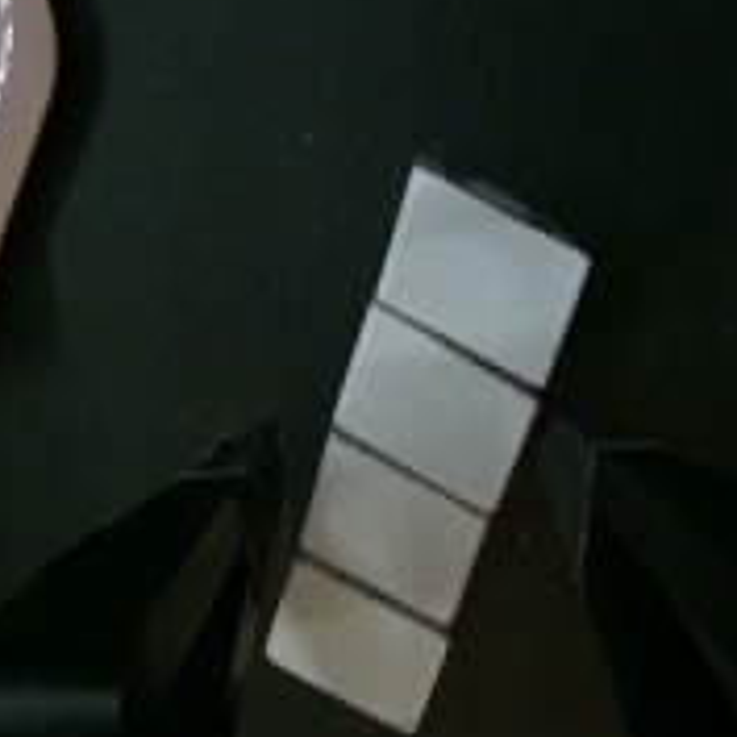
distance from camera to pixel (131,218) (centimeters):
15.7
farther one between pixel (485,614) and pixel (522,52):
pixel (485,614)
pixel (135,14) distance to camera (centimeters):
14.7
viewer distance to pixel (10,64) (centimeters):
14.4
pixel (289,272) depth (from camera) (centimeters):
15.4
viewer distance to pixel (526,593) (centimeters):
16.2
